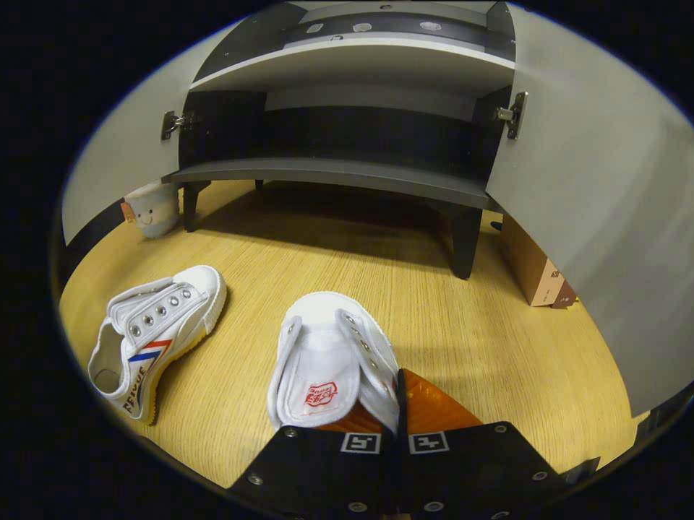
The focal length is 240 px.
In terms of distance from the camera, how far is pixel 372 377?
10.2 cm

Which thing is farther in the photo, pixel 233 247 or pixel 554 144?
pixel 233 247

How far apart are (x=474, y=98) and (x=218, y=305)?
583mm

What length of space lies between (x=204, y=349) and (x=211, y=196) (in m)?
0.486

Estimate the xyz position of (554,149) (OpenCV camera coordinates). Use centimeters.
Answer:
(12.8, -8.6, 8.7)

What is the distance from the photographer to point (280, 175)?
0.789 ft

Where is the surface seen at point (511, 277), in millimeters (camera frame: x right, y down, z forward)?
(247, 30, 283)

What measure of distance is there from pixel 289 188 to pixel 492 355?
555 mm

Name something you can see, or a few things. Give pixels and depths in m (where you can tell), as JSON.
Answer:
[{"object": "shoe cabinet", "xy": [332, 173], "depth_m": 0.226}, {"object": "white canvas sneaker", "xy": [329, 354]}, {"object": "cardboard box", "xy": [531, 271], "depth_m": 0.235}, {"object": "wooden floor", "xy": [477, 340], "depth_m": 0.197}]

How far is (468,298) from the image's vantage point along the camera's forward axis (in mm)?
249

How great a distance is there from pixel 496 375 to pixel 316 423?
180 mm

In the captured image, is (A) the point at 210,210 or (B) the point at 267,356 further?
(A) the point at 210,210

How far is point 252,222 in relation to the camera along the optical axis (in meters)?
0.390

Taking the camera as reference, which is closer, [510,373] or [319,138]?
[510,373]

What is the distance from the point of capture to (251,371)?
16.6 centimetres

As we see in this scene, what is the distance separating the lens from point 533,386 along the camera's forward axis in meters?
0.137

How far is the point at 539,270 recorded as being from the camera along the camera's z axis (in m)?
0.213

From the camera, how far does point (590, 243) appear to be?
6.4cm
